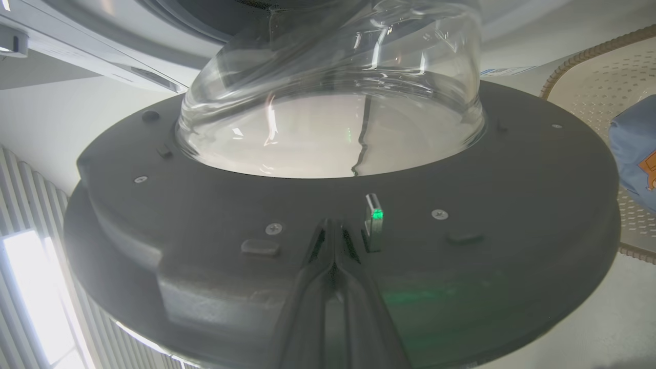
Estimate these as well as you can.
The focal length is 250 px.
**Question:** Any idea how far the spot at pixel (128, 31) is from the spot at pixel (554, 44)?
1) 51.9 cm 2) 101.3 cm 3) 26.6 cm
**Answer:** 1

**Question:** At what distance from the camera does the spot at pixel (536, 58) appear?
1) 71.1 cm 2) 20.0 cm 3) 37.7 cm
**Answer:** 3

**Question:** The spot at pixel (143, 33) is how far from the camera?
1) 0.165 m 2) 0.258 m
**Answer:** 2

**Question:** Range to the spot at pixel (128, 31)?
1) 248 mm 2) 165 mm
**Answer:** 1

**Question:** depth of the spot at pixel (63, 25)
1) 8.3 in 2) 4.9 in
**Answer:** 1

